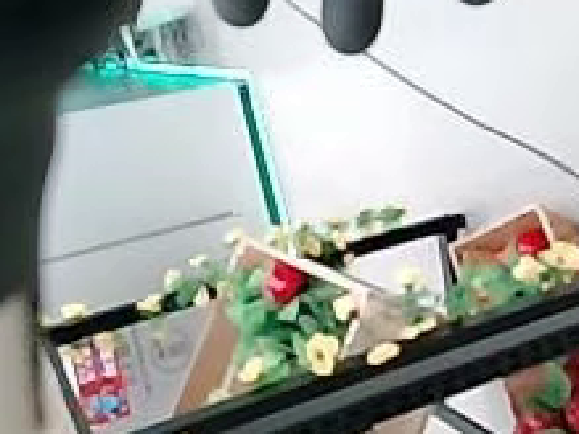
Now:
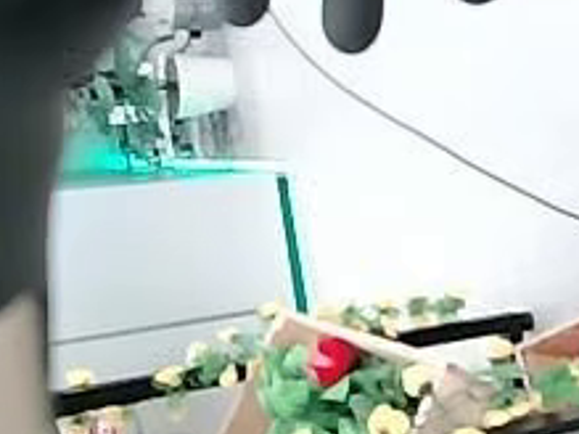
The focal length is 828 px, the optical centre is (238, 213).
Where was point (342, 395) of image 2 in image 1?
[293, 316]
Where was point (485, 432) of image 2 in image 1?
[399, 345]
